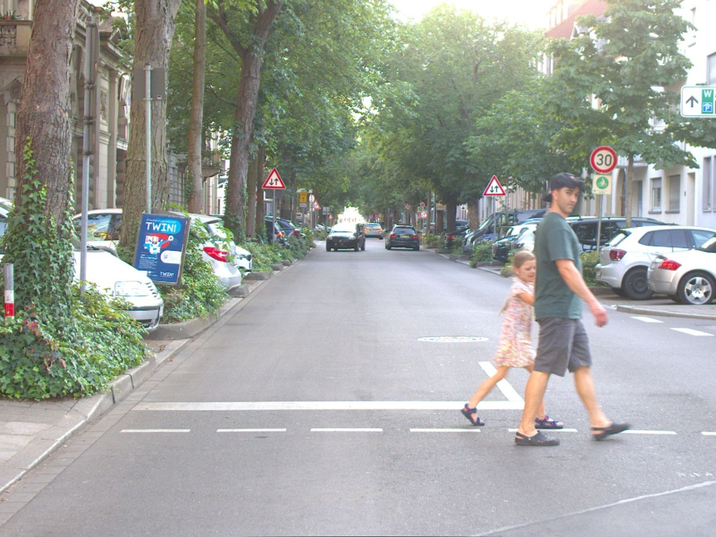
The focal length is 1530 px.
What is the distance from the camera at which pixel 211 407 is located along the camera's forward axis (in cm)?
1205

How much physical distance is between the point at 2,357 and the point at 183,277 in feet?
26.0

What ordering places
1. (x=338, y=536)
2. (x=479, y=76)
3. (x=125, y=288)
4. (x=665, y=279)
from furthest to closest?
(x=479, y=76), (x=665, y=279), (x=125, y=288), (x=338, y=536)

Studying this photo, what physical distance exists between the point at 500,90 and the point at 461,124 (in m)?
2.26

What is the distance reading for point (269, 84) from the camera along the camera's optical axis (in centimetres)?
3811

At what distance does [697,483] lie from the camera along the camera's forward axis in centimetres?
893

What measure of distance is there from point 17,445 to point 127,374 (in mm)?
3042

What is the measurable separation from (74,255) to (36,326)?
1305 millimetres

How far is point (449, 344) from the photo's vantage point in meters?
17.4

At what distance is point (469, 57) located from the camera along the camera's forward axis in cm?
6359

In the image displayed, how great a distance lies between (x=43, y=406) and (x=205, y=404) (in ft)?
4.79

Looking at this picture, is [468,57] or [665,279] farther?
[468,57]

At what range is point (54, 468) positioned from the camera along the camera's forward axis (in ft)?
30.5

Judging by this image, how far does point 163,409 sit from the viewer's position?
12088mm

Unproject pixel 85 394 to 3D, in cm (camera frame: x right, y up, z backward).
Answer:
(-211, -97, -1190)

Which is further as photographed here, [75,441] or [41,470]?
[75,441]

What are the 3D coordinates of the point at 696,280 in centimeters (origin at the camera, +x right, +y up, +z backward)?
(595, -21, -2697)

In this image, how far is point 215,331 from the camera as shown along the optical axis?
19895 millimetres

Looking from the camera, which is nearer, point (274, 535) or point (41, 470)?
point (274, 535)

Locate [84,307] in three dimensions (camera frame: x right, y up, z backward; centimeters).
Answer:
(-239, -34, -1338)

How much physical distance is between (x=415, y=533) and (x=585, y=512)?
106 cm

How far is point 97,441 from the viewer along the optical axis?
34.3 ft

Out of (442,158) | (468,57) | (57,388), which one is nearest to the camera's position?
(57,388)
